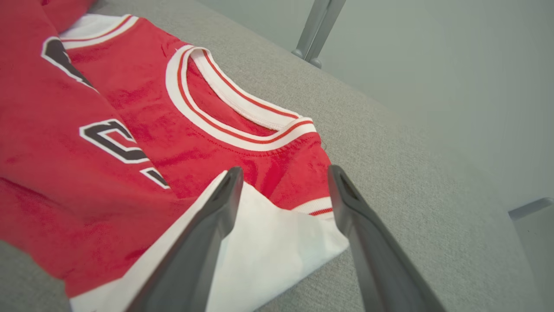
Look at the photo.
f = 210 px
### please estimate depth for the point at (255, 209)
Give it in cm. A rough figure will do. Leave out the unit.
14

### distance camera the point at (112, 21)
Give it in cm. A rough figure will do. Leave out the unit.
22

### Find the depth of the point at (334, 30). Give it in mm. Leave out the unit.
587

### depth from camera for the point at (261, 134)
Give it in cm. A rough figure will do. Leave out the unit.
20

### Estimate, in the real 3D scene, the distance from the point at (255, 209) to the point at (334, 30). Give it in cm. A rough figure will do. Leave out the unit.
62

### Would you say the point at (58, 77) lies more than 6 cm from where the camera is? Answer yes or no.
Yes.

